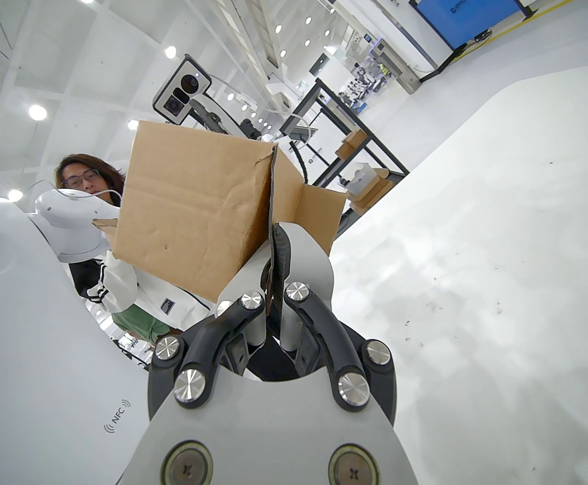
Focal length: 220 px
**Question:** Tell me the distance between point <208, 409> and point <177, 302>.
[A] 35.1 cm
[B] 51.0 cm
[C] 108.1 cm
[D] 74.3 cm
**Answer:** [D]

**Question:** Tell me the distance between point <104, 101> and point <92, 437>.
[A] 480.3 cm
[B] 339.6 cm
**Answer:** [A]

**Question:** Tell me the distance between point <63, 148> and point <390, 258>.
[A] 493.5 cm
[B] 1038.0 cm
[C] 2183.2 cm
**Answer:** [A]

